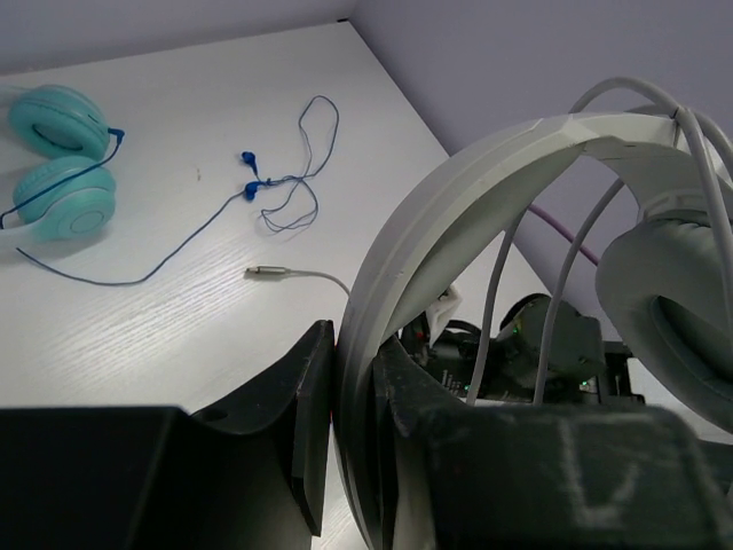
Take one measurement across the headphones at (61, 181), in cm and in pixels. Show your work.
Actual span: about 15.6 cm
Endpoints: (60, 238), (64, 86)
Span in pixels = sqrt((64 - 60)^2 + (238 - 86)^2) = 152 px
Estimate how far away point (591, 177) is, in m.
0.715
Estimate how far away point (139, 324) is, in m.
0.470
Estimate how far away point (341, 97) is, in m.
0.754
